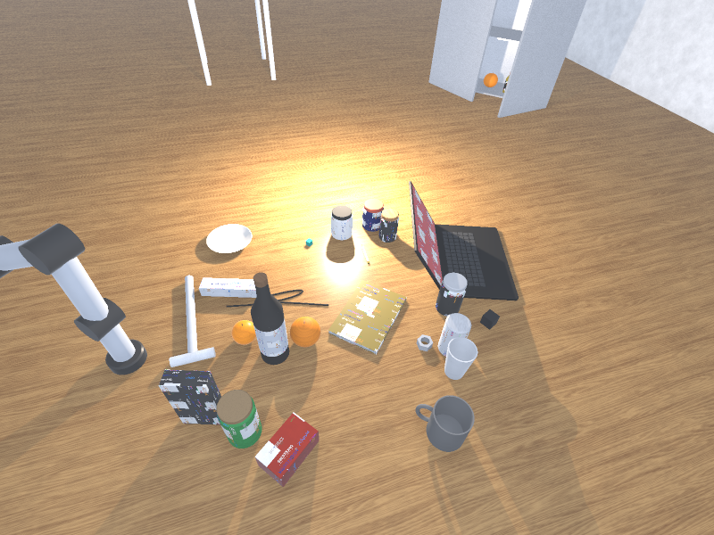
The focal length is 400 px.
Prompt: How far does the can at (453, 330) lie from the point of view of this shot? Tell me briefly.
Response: Somewhere near 3.3ft.

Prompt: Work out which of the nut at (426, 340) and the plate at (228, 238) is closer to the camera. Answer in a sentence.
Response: The nut is nearer the lens.

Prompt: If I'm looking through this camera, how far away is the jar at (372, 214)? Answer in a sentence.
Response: The camera is 4.6ft from the jar at (372, 214).

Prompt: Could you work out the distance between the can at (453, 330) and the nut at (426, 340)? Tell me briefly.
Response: Just about 0.4ft.

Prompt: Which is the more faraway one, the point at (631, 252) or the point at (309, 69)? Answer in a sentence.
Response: I think the point at (309, 69).

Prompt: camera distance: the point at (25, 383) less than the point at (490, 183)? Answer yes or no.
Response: yes

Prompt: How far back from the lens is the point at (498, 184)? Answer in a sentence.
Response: That's 5.6ft.

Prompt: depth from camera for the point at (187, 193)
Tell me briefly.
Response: 5.2ft from the camera.

